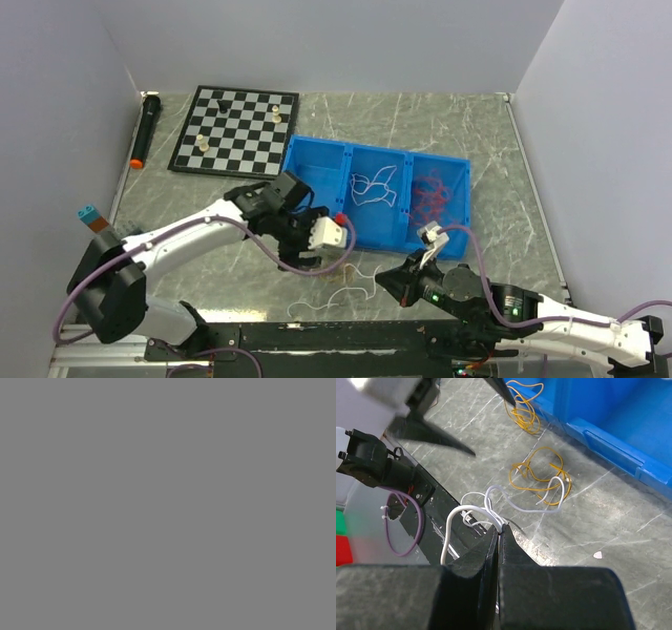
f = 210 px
Q1. does the point at (549, 390) sit closer to the lens than the point at (555, 592) does
Write 1 for yes and 0 for no.
A1. 0

Q2. does the point at (503, 513) sit closer to the lens than the point at (602, 452) does
Write 1 for yes and 0 for no.
A2. 0

Q3. does the point at (638, 446) sit closer to the lens than the point at (565, 470) does
Write 1 for yes and 0 for no.
A3. 1

Q4. Depth reading at the point at (583, 563)?
A4. 248 mm

Q5. How much distance lies between the point at (549, 390) and the point at (565, 470), point to point?
A5. 155 mm

